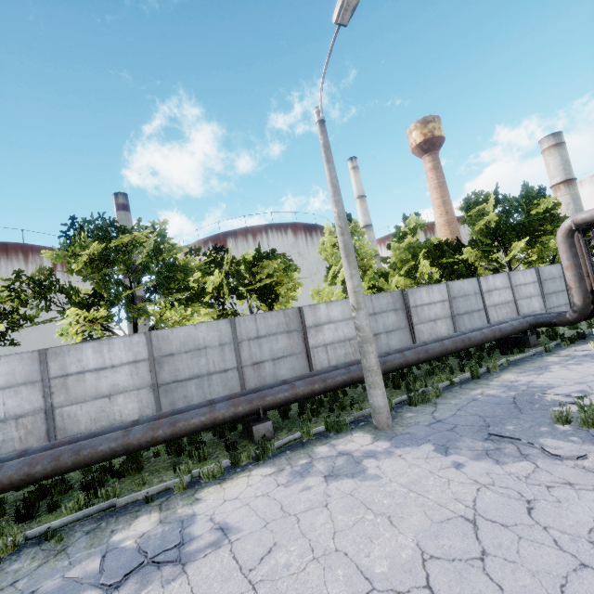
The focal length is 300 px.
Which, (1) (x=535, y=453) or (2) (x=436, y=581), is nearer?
(2) (x=436, y=581)

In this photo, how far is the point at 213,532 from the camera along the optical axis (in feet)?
15.9

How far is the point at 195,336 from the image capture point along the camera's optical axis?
10.7 meters

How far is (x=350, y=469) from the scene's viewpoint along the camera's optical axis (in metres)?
5.99

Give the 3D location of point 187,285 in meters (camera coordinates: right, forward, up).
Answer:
(-4.38, 11.94, 0.47)

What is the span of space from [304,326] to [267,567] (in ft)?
29.0

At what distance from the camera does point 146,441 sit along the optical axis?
7188 millimetres

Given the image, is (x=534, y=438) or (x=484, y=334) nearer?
(x=534, y=438)

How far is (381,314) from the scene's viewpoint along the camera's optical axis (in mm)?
14266

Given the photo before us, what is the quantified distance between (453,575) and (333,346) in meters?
9.71

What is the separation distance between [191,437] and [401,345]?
10.1m

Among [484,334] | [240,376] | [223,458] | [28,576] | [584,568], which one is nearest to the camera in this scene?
[584,568]

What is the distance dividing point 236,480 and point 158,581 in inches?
96.7

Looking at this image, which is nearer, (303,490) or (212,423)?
(303,490)

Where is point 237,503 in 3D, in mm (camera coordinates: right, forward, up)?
(-1115, 5531, -3846)

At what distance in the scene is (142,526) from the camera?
5.36 meters

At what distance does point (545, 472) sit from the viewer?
4.75 meters

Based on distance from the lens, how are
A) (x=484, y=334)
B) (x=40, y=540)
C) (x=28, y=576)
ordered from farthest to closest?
(x=484, y=334), (x=40, y=540), (x=28, y=576)

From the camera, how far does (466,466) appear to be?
17.5 ft

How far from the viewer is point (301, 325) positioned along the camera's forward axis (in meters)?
12.4

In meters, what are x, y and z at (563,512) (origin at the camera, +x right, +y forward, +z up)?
(3.50, 3.90, -2.83)

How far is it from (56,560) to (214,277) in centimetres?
1005

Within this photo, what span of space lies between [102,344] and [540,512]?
11259 millimetres
